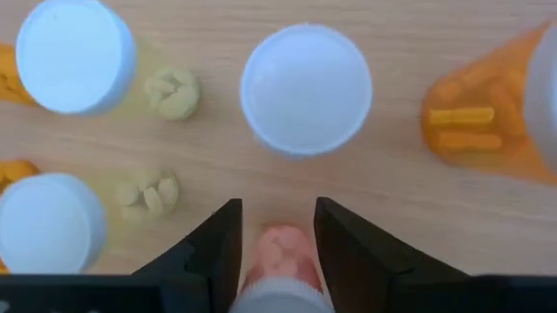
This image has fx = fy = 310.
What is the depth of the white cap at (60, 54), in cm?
7.1
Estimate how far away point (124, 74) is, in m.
0.076
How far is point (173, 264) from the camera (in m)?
0.061
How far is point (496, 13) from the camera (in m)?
0.120
